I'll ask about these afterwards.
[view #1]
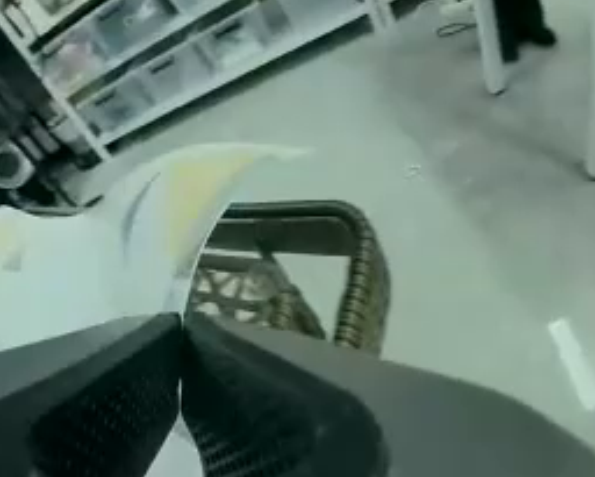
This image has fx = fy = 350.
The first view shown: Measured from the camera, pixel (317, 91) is 5 feet away.
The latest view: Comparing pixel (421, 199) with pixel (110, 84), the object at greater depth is pixel (110, 84).
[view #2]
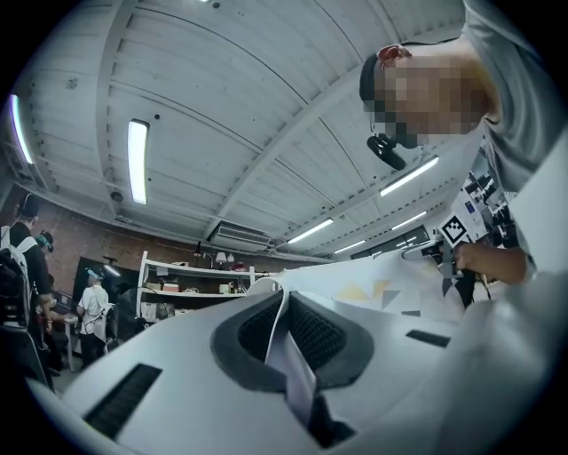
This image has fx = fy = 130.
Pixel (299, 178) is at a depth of 7 feet.
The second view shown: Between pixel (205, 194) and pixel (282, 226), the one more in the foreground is pixel (205, 194).
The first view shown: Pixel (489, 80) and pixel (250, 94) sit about 4 feet from each other.
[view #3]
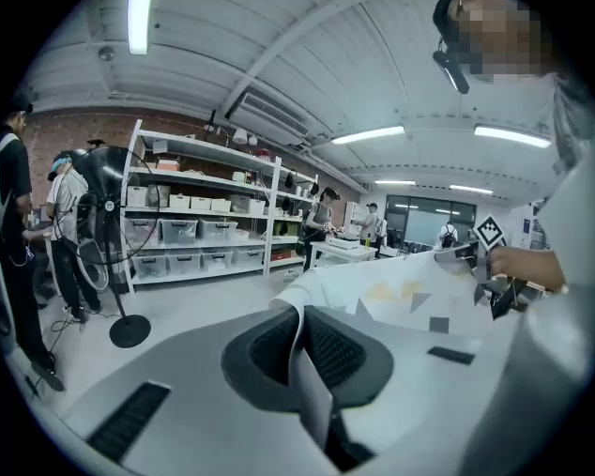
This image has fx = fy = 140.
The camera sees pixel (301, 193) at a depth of 9 feet.
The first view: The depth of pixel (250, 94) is 6 feet.
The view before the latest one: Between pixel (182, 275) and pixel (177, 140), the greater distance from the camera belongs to pixel (182, 275).
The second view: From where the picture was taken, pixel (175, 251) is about 7 feet away.
